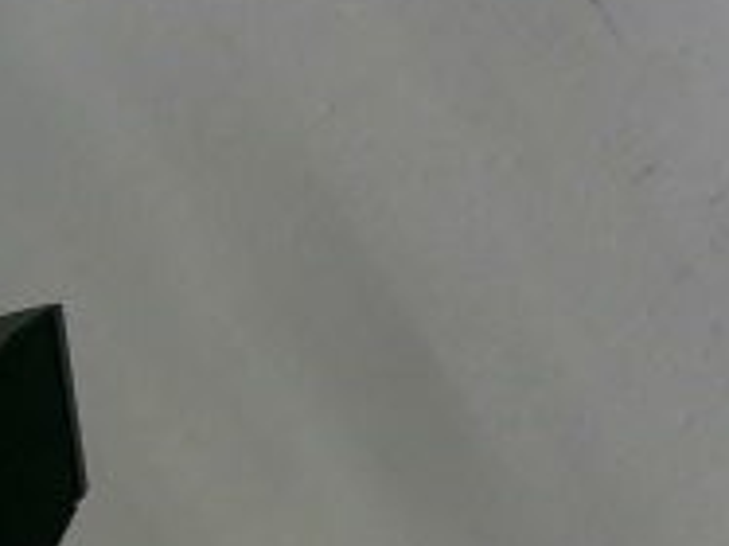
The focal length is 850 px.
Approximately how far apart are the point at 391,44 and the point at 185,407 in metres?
0.101

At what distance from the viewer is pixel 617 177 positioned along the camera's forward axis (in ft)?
0.684

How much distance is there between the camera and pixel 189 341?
0.672 ft

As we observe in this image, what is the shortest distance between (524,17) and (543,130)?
0.028 metres

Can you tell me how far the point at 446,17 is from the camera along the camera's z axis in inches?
8.09

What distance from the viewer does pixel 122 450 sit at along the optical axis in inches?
8.06

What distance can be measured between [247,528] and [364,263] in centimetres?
7.1

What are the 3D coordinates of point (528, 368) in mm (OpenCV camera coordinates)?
(41, 24, 209)

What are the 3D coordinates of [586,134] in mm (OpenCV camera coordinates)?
(55, -34, 208)

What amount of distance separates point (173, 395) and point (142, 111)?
0.068 meters

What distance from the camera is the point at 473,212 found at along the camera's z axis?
0.680 feet

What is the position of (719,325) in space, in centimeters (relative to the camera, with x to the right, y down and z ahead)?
(8.9, 1.3, 21.1)

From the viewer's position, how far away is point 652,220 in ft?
0.687

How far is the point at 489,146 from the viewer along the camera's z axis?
207mm

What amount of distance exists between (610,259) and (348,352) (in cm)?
6.9

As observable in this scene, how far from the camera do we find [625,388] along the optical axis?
0.210 m

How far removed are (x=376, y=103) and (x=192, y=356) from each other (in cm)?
7.5

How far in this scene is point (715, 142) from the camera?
0.210 metres
